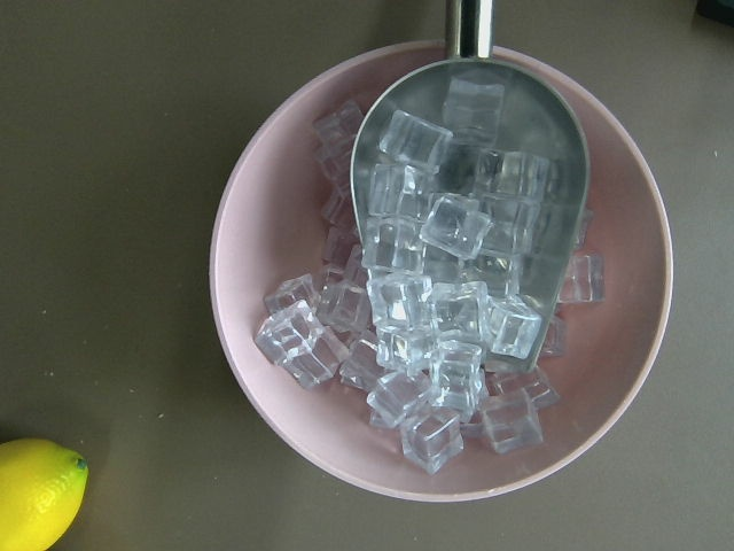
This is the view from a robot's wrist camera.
**Question:** Depth reading at the point at 411,111 (metres)? A rough figure will do.
**Answer:** 0.23 m

**Question:** What distance separates the point at 170,529 from the point at 223,280 (metres)? A rough figure will do.
**Answer:** 0.20 m

**Question:** What depth does the camera see the point at 223,280 at (metres)? A rough figure will do.
**Answer:** 0.24 m

**Question:** Depth to the point at 428,46, please. [metres] A rough figure will do.
**Answer:** 0.23 m

**Question:** If I drew a straight line from the point at 553,212 to the point at 396,307, how long would it be (metres)? A rough figure will do.
**Answer:** 0.08 m

**Question:** distance from camera to the point at 170,529 (metres)? A rough figure will do.
**Answer:** 0.34 m

